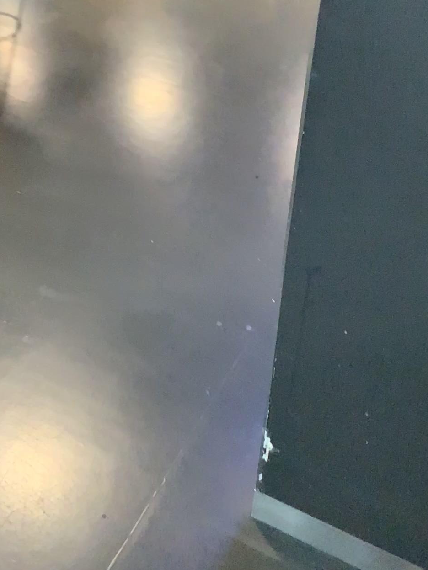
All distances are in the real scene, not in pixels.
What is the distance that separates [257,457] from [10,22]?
2281mm

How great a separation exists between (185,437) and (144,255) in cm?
57

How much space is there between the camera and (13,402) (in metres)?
1.57

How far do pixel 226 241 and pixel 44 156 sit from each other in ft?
2.25

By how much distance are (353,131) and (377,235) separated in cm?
14

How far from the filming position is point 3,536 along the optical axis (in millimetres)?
1355

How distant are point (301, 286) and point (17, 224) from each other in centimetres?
122

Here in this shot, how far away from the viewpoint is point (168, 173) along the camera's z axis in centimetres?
220

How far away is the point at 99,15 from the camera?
3.04 meters

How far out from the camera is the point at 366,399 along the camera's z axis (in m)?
1.08

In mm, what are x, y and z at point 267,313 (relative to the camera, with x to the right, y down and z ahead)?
(130, 69, 1791)

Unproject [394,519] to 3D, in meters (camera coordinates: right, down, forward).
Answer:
(0.29, 0.38, 1.24)

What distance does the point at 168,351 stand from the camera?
1.69 metres

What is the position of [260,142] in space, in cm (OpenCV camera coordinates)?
(15, -46, 234)

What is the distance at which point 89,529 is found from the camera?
1.37 meters

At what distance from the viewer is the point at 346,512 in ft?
4.20

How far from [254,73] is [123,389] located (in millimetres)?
1520

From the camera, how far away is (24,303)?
179 cm
